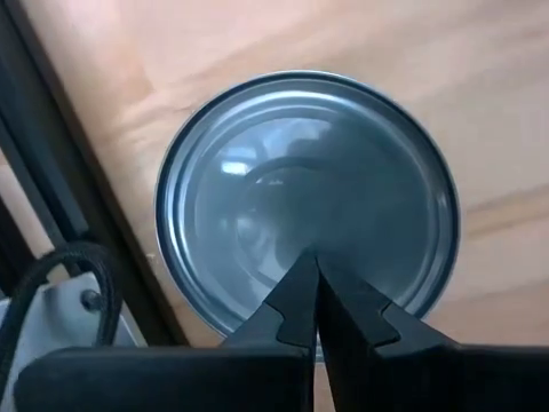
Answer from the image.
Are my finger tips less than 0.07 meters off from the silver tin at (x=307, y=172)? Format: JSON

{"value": true}

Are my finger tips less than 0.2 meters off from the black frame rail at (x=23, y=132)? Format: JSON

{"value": true}

